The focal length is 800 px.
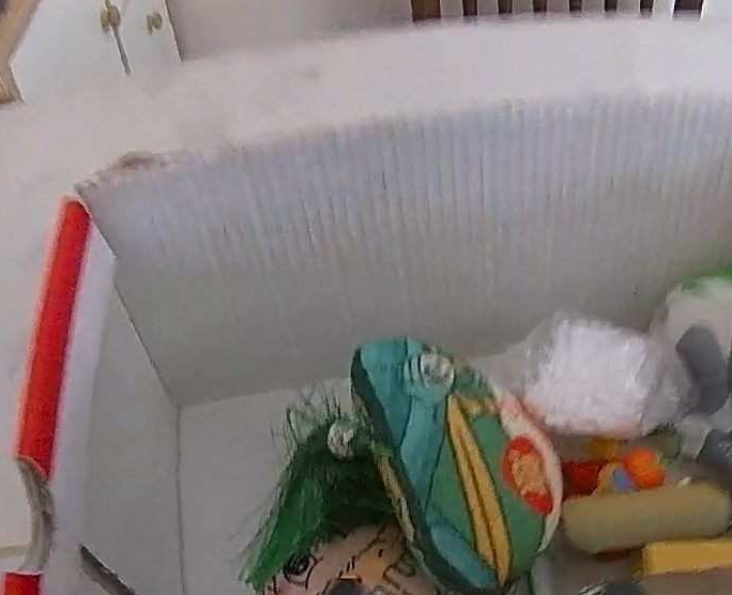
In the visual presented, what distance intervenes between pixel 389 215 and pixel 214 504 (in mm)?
119

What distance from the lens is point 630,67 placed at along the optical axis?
438 mm

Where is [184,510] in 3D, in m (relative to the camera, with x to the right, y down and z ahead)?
(-0.067, 0.075, 0.279)

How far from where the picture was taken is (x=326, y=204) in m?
0.25

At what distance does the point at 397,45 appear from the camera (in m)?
0.47

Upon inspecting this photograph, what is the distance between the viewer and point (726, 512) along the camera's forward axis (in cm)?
21.6

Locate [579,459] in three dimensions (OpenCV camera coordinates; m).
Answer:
(0.072, 0.054, 0.260)

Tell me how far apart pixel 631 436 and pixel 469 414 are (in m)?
0.07

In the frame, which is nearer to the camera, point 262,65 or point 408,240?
point 408,240

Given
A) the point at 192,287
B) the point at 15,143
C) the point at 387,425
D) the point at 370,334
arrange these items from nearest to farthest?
1. the point at 387,425
2. the point at 192,287
3. the point at 370,334
4. the point at 15,143

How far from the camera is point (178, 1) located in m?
1.11

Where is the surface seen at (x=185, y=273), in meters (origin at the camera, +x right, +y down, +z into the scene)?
(-0.060, -0.009, 0.262)

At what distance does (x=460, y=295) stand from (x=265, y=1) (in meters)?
0.97

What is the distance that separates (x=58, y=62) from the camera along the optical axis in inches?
24.22

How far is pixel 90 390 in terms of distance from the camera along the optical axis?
0.21m

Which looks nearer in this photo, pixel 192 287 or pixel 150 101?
pixel 192 287

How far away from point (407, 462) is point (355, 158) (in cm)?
9.2

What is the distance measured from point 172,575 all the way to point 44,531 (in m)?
0.09

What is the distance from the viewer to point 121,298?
0.27m

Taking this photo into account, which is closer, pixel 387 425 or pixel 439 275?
pixel 387 425

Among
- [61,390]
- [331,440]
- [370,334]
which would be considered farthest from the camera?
[370,334]

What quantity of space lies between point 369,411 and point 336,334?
6.5cm

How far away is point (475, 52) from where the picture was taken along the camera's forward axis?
0.46 meters
